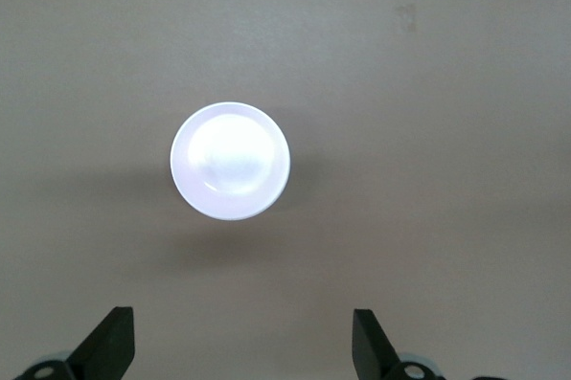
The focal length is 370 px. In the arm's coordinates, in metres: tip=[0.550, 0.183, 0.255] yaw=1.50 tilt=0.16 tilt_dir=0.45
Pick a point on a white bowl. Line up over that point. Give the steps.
White bowl: at (230, 157)
Going straight down, the gripper lands at: (240, 180)
Offset right in the image ~ -0.010 m
Offset up in the image ~ 0.026 m
Image right, in the arm's axes = (cos(yaw), sin(yaw)) = (cos(1.50), sin(1.50)) = (0.071, 0.997)
Image up, in the arm's axes = (-sin(yaw), cos(yaw)) = (-0.997, 0.071)
Move = offset right * image right + offset up * image up = -0.010 * (0.071, 0.997) + 0.026 * (-0.997, 0.071) = (-0.027, -0.008) m
Goal = tip + move = (0.550, 0.183) + (-0.027, -0.008) = (0.523, 0.175) m
Distance to move = sqrt((-0.027)**2 + (-0.008)**2) = 0.028 m
Lined up to begin with (within 0.02 m)? 0.028 >= 0.02, so no
